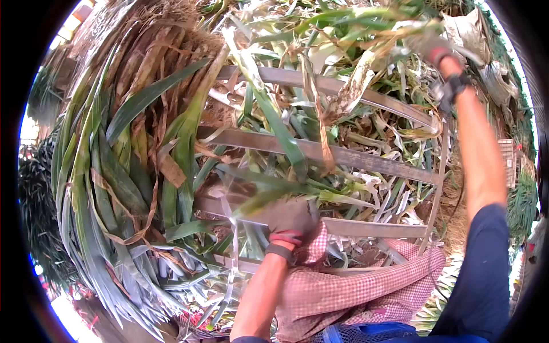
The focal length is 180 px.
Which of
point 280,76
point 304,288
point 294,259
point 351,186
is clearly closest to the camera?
point 304,288

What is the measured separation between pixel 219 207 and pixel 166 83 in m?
0.30

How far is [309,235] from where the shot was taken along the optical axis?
0.38 m

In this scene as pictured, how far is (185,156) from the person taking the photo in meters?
0.29

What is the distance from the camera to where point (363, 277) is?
32.0 cm

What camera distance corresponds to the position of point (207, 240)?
330mm

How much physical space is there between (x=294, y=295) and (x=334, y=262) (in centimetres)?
50.0

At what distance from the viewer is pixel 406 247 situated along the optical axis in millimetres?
529

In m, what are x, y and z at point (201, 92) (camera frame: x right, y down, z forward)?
(-0.183, -0.176, 0.314)

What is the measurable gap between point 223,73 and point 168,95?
15.3 cm

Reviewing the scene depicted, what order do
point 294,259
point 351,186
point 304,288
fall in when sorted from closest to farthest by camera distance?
point 304,288
point 294,259
point 351,186

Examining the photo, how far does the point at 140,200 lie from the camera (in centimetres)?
22.6

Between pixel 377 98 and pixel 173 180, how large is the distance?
1.636 feet

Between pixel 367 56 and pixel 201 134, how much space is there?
0.46 metres

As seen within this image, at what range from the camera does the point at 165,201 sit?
10.26 inches

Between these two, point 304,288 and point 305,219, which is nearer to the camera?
point 304,288

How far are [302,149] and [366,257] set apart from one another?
2.214ft

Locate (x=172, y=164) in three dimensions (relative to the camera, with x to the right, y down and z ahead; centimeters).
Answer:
(-20.6, -1.8, 26.8)

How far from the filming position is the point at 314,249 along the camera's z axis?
0.37 m

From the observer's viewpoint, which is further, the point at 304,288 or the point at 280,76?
the point at 280,76

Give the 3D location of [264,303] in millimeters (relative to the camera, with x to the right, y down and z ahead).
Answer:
(-38, 224, 240)

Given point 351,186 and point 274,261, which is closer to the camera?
point 274,261

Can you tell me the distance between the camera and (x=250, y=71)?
0.35 meters
